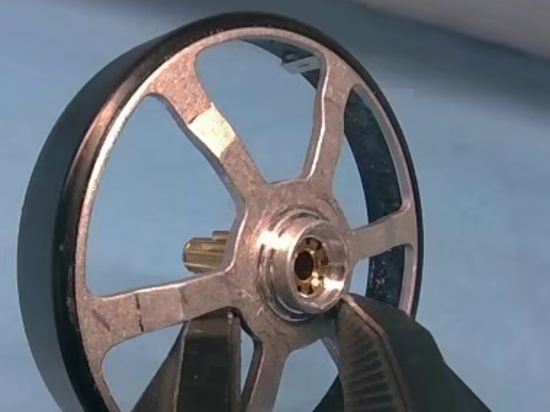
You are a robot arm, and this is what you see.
<question>whats closer to the camera the point at [421, 411] or the point at [253, 213]</question>
<answer>The point at [421, 411].</answer>
<question>How far does the camera sit from the spoked rotor at pixel [183, 106]? A rough figure will do.</question>
<answer>Roughly 0.09m.</answer>
<question>Could you work out the distance between the point at [298, 50] and the spoked rotor at pixel [183, 106]? A rough figure will do.</question>
<answer>Roughly 0.03m.</answer>
